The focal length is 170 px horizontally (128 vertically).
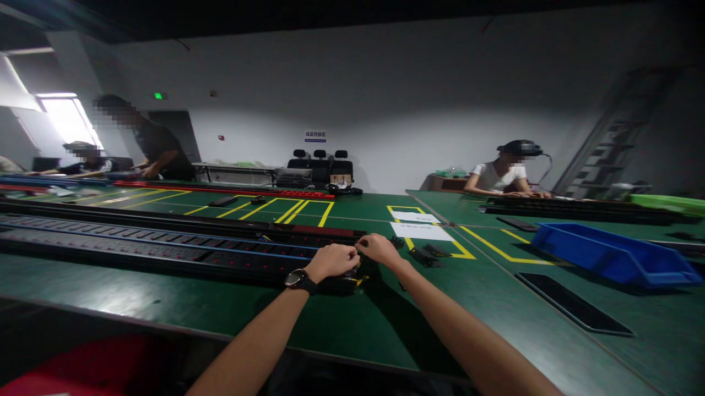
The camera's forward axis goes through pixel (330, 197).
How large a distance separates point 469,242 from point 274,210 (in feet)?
2.854

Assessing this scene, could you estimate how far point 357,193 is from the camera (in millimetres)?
1277

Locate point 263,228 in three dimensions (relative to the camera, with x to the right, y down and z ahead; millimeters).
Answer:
(-238, 145, 610)

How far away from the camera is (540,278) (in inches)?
18.37

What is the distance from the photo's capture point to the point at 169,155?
5.414 ft

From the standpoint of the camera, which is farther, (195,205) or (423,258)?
(195,205)

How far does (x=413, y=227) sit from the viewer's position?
76.2 centimetres

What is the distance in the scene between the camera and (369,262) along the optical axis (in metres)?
0.471

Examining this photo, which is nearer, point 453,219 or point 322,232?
point 322,232

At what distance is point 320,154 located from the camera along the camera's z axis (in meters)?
3.138

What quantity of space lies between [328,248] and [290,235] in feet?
0.651

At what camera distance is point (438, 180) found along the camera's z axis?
298.8cm

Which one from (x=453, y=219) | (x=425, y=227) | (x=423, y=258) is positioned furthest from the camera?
(x=453, y=219)

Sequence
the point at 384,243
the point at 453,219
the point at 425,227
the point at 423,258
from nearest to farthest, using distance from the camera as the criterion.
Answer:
the point at 384,243 → the point at 423,258 → the point at 425,227 → the point at 453,219

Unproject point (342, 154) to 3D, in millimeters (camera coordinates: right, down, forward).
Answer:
(199, -1033, 3026)

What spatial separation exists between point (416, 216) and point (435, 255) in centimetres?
37.8

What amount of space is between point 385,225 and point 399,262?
0.378 metres

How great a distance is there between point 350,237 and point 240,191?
96.6 centimetres

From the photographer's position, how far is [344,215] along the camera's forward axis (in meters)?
0.870

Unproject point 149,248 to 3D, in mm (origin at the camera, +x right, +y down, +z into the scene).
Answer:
(-499, 185, 474)

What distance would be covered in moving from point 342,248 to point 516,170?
2.015 metres

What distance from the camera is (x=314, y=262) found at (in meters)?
0.384
